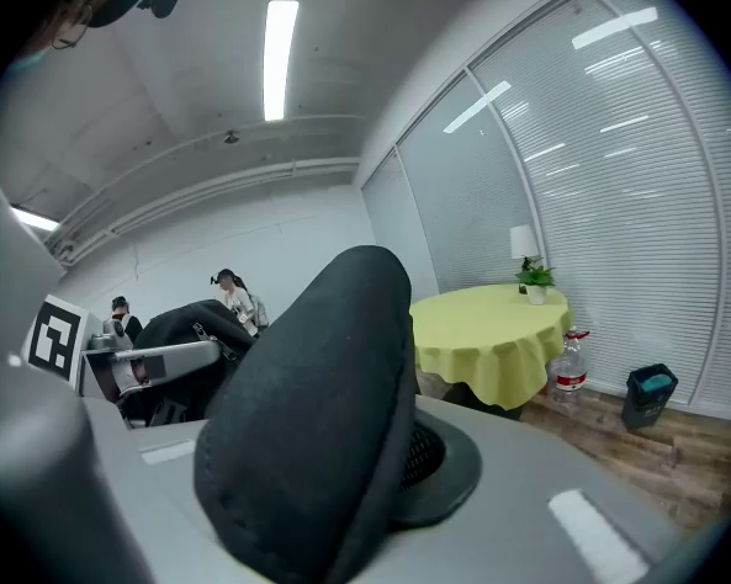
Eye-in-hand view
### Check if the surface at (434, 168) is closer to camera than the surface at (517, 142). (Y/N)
N

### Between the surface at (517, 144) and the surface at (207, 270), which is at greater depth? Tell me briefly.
The surface at (207, 270), by depth.

